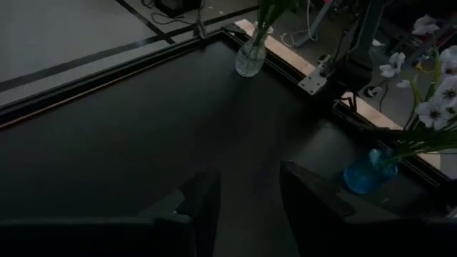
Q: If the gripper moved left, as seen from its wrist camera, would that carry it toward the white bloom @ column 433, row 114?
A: no
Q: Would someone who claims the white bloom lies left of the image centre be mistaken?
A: yes
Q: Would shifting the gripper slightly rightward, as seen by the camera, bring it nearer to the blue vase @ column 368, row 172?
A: yes
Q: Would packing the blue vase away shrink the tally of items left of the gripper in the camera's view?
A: no
